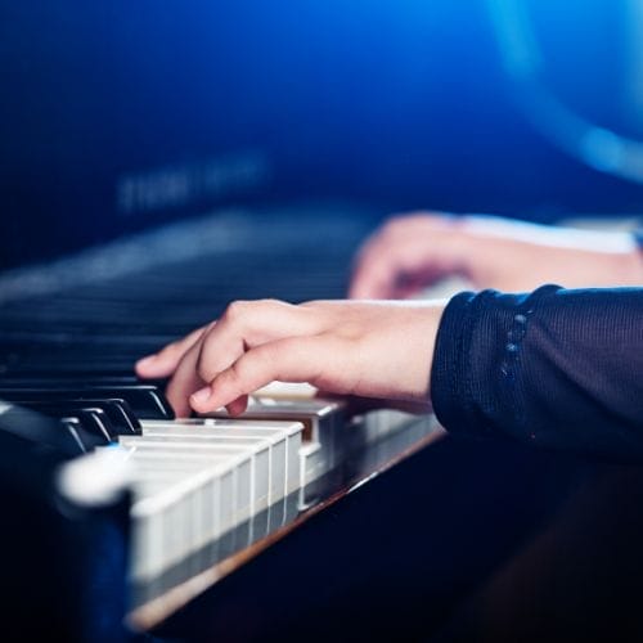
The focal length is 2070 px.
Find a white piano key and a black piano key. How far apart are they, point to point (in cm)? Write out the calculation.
White piano key: pixel (255, 428), depth: about 94.3 cm
Black piano key: pixel (107, 407), depth: about 93.6 cm
Offset across the image: about 6.7 cm
Depth offset = 94.3 - 93.6 = 0.7 cm
Straight-line distance = sqrt(offset across the image^2 + depth offset^2) = sqrt(6.7^2 + 0.7^2) = 6.7 cm
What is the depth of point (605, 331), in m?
0.977
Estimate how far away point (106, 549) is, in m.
0.769
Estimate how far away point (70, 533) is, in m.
0.762
